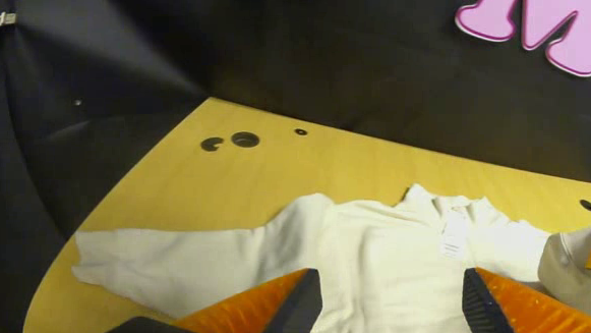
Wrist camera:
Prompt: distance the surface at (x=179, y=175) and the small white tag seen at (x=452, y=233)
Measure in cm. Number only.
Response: 46.3

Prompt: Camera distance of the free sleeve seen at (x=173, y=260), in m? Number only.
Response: 0.380

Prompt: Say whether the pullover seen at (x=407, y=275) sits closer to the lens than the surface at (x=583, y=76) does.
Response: yes

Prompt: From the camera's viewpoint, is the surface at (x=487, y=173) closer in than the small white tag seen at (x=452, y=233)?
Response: no

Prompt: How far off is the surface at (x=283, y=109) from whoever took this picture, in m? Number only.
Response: 0.723

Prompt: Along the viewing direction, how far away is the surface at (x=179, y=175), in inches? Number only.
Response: 21.0

